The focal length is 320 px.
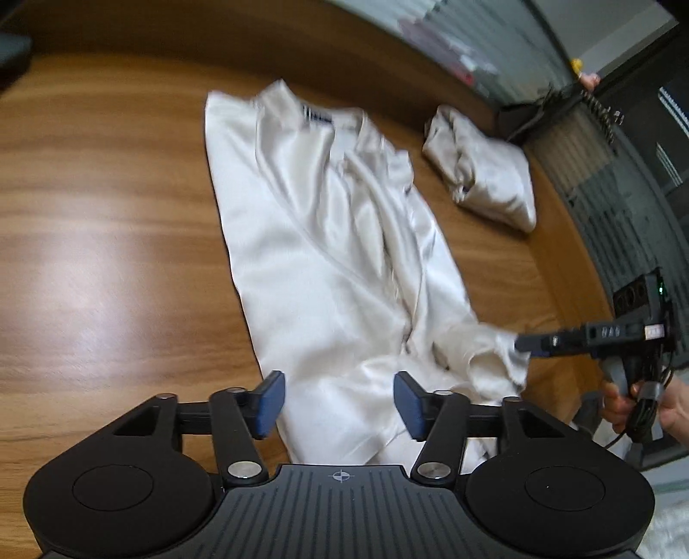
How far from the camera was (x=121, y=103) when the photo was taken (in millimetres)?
193

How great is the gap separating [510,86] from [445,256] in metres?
0.40

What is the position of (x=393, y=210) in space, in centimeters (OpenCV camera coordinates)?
(4.3, -7.5, 27.2)

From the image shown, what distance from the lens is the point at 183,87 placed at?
0.783 feet

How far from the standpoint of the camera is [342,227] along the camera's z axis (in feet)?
0.77

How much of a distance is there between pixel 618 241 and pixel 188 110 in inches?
26.46

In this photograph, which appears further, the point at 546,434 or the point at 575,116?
the point at 575,116

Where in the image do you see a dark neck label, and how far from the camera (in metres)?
(318, 116), 0.326 metres

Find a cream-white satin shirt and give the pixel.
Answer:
(327, 241)

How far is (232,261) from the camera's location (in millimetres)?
198

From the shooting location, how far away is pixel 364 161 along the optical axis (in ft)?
0.97

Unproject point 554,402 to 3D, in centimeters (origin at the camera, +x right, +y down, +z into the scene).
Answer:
(32.0, 16.1, 39.3)

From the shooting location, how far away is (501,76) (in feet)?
1.34

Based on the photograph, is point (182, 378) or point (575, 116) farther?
point (575, 116)

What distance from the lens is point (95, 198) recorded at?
0.516ft

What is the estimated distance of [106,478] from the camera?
0.153 ft

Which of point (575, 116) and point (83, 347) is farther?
point (575, 116)

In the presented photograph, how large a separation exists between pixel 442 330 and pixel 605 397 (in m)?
0.19

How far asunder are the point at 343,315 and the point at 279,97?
215 millimetres
